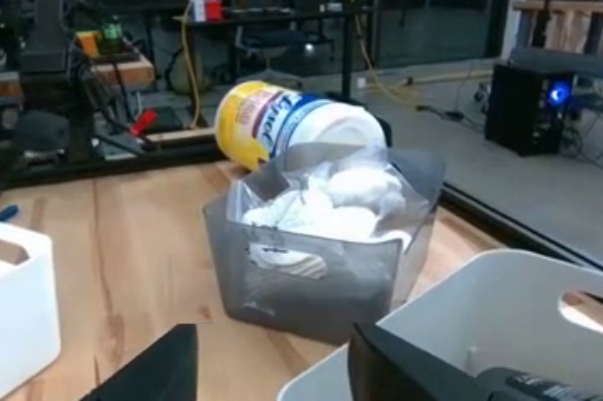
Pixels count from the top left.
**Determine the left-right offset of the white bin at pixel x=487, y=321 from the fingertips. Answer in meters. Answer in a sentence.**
Lining my fingers up with the white bin at pixel x=487, y=321 takes a sideways move of 0.138 m to the right.

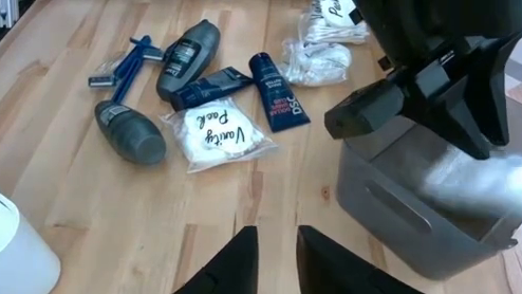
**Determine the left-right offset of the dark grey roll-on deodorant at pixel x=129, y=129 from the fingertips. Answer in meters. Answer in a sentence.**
Lining my fingers up with the dark grey roll-on deodorant at pixel x=129, y=129 takes a sideways move of 0.126 m to the left.

